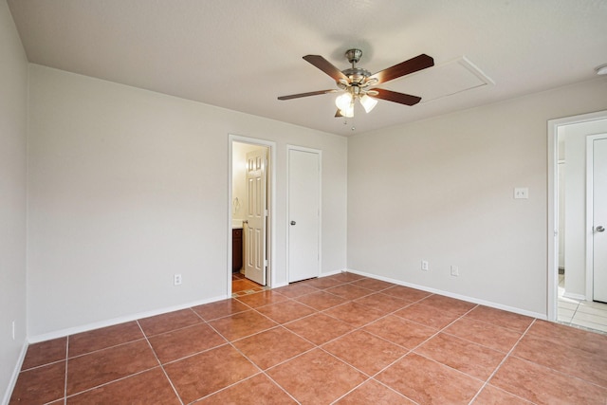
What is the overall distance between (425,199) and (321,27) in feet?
9.56

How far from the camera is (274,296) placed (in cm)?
378

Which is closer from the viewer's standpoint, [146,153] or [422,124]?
[146,153]

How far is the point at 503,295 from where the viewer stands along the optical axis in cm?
331

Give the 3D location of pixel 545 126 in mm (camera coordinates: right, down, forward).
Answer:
(2580, -808, 3018)

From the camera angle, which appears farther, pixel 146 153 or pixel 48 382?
pixel 146 153

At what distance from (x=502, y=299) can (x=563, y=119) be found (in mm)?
2050

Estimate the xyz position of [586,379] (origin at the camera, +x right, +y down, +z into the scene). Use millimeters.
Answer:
(2008, 1258, 2010)

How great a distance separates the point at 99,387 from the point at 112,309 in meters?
1.10

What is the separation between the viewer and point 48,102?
2.55 m

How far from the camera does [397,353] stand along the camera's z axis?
7.73 ft

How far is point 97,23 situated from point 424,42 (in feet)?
7.51

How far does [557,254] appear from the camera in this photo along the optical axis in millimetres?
2996

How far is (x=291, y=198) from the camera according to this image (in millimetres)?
4391

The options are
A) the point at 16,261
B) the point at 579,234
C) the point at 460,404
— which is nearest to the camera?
the point at 460,404

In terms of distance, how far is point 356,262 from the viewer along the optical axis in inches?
196

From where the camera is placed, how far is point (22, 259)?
2.27m

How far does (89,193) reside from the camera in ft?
8.95

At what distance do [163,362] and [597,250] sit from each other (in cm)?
500

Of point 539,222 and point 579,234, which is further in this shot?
point 579,234

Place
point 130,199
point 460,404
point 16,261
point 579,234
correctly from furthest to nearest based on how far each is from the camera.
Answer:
point 579,234
point 130,199
point 16,261
point 460,404

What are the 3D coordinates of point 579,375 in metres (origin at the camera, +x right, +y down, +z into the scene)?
(2.01, 1.26, 2.06)

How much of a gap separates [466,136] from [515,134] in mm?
524
